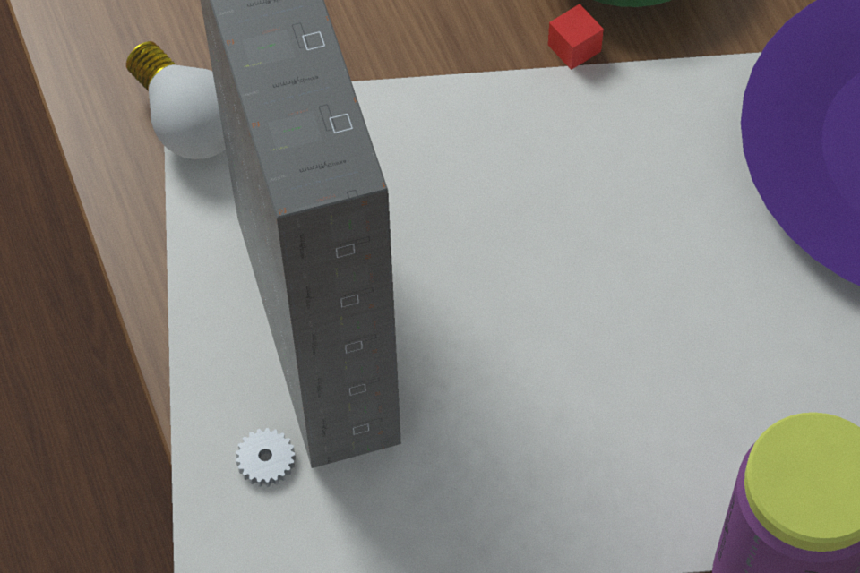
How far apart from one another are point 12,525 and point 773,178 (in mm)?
995

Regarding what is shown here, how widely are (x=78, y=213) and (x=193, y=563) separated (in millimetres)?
1049

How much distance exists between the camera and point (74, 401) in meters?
2.137

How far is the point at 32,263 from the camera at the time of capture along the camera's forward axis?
221.6 centimetres

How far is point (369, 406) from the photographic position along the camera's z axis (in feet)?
4.032

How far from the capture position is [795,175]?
4.470ft

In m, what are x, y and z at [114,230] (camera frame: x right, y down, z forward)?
(-0.201, -0.036, 1.362)

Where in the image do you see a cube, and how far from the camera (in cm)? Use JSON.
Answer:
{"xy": [575, 37], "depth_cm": 140.0}

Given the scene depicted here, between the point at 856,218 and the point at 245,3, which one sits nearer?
the point at 245,3

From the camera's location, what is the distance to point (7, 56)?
7.690 feet

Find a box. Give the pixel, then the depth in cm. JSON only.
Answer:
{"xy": [310, 218], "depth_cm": 103.4}

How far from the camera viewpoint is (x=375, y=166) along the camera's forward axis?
1039 millimetres

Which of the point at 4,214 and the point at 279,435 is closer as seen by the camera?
the point at 279,435

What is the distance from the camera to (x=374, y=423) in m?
1.250

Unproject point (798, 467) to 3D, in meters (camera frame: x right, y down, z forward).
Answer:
(0.192, 0.094, 1.112)

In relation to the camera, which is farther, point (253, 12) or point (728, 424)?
point (728, 424)

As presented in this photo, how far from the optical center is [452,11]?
1444mm

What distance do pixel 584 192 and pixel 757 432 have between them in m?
0.197

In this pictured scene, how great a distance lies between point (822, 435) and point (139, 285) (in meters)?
0.454
